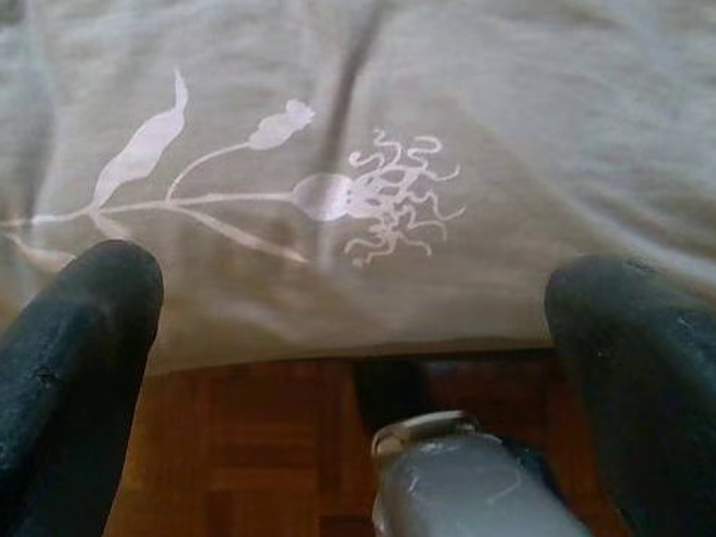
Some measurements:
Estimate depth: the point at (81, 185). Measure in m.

0.263 m

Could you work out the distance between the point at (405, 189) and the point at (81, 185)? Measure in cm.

14.7 cm

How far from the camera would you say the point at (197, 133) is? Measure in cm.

26.3 cm

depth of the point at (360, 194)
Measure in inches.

10.3 in

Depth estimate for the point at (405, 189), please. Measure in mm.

259 mm

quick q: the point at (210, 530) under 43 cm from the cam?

no

